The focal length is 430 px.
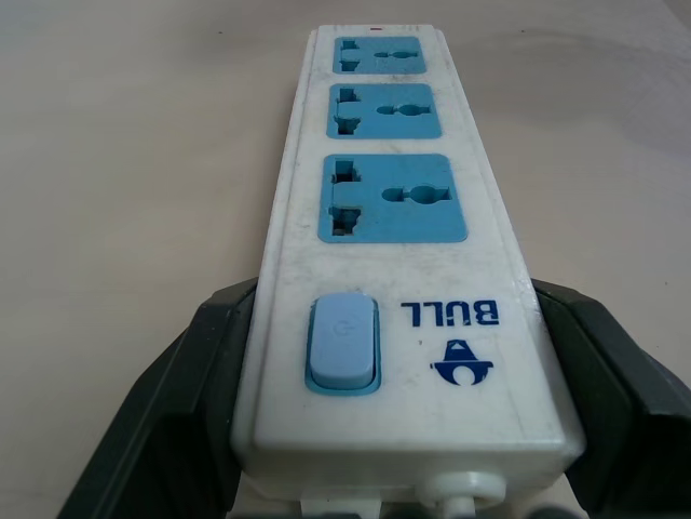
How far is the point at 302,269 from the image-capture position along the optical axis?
0.085m

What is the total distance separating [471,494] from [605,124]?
176 millimetres

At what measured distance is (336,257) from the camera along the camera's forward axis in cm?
8.6

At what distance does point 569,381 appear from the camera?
0.068 m

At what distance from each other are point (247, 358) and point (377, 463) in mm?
27

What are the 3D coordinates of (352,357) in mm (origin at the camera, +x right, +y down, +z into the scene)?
(1, 16, 70)

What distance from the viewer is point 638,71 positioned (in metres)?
0.213

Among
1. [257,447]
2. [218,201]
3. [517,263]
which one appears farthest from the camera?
[218,201]

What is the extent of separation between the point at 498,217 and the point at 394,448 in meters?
0.056

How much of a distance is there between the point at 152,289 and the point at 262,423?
7.5 cm

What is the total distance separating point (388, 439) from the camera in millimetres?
65

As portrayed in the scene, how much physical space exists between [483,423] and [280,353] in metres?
0.035

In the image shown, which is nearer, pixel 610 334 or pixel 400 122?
pixel 610 334

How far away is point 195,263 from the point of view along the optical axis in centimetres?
13.0

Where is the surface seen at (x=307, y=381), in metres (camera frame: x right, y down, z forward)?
(-0.006, 0.020, 0.070)

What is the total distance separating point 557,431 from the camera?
2.55 inches

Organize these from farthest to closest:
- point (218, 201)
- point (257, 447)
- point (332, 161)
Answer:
point (218, 201), point (332, 161), point (257, 447)

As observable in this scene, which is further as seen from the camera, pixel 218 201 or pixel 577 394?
pixel 218 201

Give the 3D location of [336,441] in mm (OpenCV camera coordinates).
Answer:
(-1, 27, 64)

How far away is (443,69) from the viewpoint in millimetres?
146

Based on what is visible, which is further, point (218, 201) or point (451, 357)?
point (218, 201)

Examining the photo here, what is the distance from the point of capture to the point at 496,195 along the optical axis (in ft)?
0.336

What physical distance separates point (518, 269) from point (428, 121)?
57 mm
